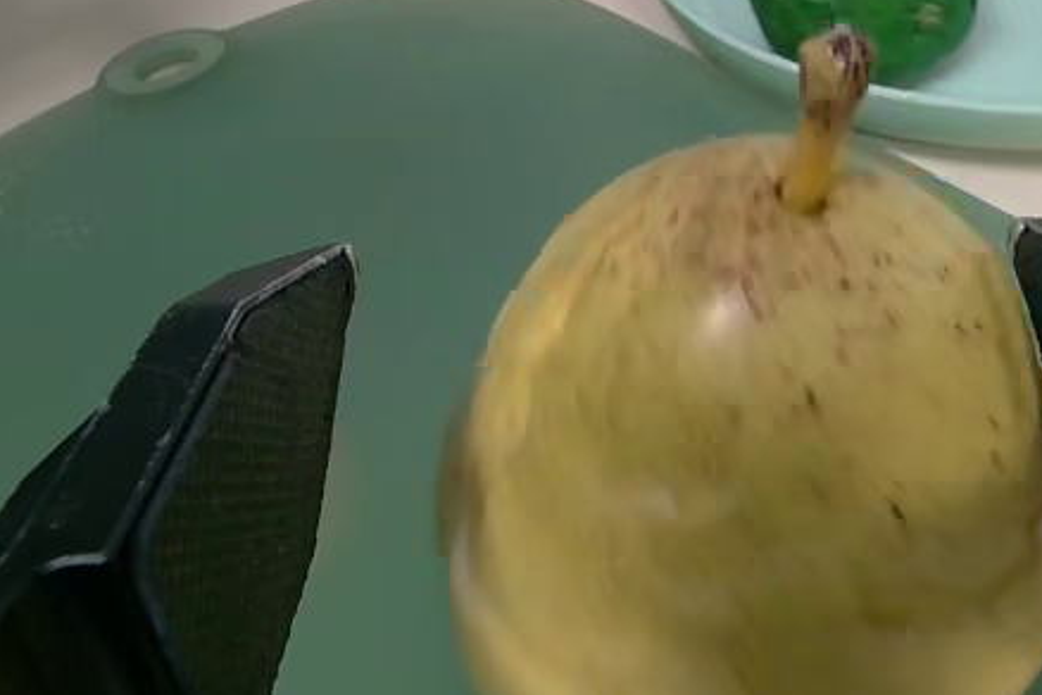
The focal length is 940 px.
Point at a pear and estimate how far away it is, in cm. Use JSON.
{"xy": [769, 429], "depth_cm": 7.5}
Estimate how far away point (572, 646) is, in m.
0.08
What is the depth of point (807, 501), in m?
0.07
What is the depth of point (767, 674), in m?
0.08
